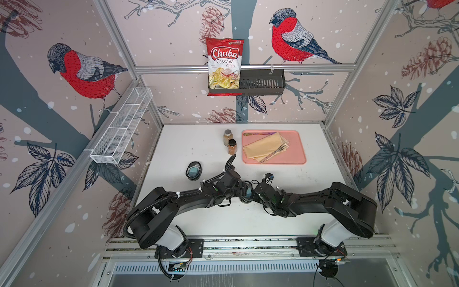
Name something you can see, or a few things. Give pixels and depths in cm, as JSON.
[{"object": "clear pouch black zipper", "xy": [193, 170], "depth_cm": 96.2}, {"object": "teal charger plug", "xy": [193, 172], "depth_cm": 95.7}, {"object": "white wire mesh shelf", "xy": [108, 148], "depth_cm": 70.9}, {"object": "pink handled fork", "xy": [283, 146], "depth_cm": 107.6}, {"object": "Chuba cassava chips bag", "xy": [224, 60], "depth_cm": 83.9}, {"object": "shichimi spice jar", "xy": [228, 135], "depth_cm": 103.8}]
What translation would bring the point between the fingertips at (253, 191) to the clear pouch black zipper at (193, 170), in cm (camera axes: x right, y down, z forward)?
-32.4, -9.6, 5.5
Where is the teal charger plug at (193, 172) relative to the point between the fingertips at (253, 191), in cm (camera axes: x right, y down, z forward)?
-32.7, -9.0, 4.9
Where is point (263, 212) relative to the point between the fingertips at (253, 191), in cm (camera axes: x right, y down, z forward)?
4.2, 8.4, -6.1
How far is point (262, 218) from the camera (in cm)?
83.3
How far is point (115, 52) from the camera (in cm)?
84.5
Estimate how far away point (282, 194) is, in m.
0.718
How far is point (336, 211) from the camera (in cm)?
45.3
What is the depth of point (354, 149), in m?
0.985
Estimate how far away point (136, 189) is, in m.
0.974
